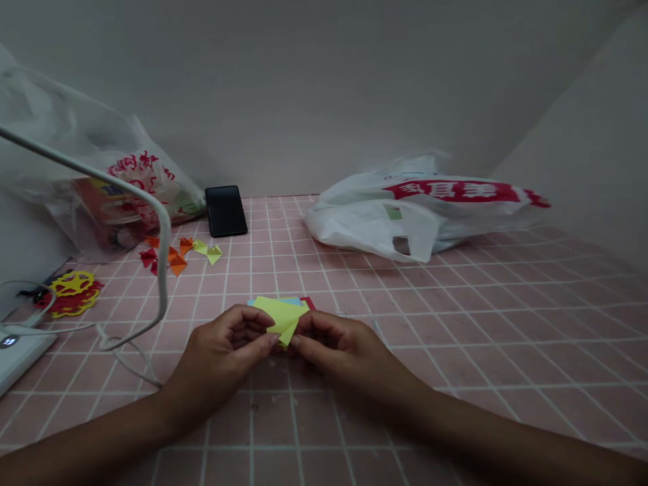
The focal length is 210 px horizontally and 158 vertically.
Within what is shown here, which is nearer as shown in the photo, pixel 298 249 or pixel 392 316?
pixel 392 316

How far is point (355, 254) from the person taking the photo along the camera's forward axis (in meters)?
0.41

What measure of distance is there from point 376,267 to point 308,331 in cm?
20.3

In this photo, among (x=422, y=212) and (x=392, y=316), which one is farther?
(x=422, y=212)

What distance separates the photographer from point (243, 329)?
20.9cm

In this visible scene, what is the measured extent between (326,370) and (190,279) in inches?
9.78

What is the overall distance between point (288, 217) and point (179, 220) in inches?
9.63

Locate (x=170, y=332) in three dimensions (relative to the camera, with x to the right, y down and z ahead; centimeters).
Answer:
(-19.2, 15.6, 22.3)

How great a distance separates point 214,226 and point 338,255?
255 mm

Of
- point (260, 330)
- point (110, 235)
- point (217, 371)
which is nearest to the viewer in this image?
point (217, 371)

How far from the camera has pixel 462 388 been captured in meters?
0.26

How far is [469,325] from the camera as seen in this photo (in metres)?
0.33

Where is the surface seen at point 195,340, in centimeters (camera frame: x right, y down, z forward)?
(-10.6, 11.3, 15.4)

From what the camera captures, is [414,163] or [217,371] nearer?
[217,371]

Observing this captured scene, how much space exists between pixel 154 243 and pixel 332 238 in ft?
1.09

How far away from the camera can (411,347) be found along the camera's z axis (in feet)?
0.94

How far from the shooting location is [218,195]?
1.410ft

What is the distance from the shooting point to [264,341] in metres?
0.19

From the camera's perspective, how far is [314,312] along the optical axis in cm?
22.3

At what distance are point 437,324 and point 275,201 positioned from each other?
0.44 meters

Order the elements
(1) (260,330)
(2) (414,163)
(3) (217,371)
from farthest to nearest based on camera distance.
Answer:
1. (2) (414,163)
2. (1) (260,330)
3. (3) (217,371)

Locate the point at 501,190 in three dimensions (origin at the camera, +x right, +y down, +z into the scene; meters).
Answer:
(0.222, -0.092, 0.370)

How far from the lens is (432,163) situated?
0.56m
